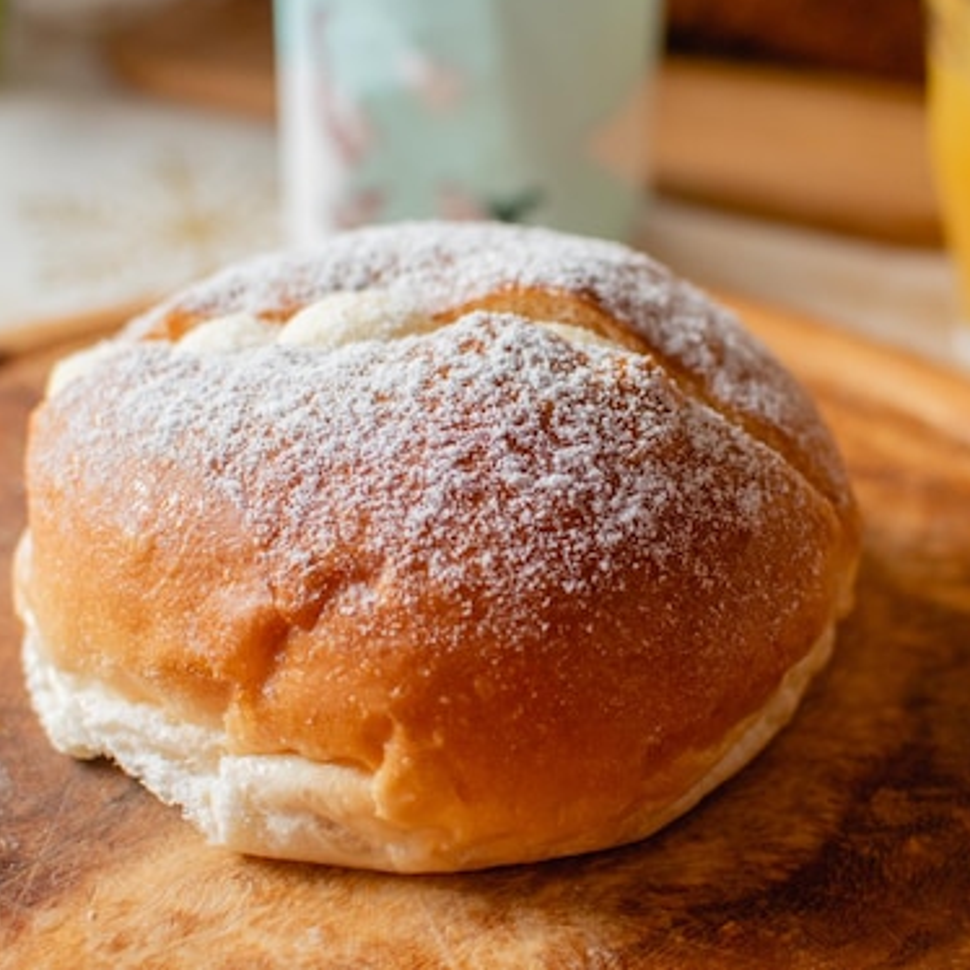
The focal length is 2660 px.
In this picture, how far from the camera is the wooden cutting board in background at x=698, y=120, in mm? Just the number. 601
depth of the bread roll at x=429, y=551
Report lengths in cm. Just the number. 35.9
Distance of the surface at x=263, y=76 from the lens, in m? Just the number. 0.606
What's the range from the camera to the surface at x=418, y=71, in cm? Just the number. 50.0
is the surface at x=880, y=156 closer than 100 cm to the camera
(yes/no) Yes
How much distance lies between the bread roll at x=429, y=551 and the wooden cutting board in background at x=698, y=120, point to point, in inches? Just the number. 10.3
